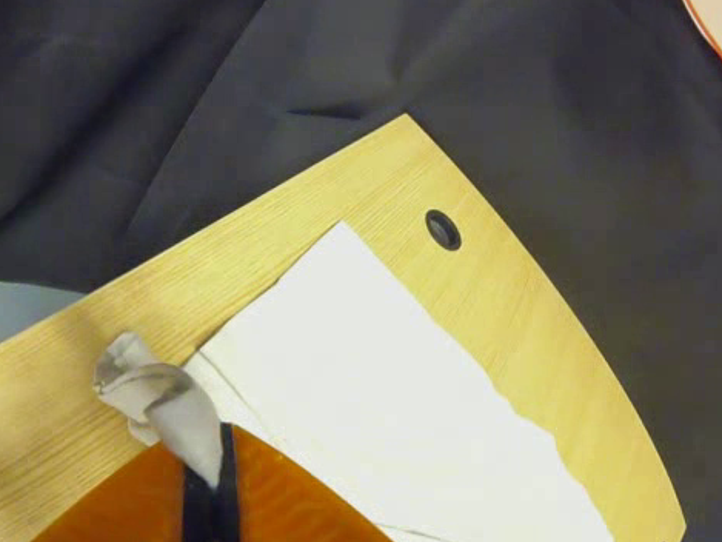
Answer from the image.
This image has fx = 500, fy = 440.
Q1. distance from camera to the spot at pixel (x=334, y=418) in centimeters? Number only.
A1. 35.8

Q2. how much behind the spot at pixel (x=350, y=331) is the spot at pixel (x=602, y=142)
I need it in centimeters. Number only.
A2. 14.0

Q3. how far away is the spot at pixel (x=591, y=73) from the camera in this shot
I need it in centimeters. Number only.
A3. 50.5

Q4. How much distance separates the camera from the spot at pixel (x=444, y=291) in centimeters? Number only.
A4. 52.9

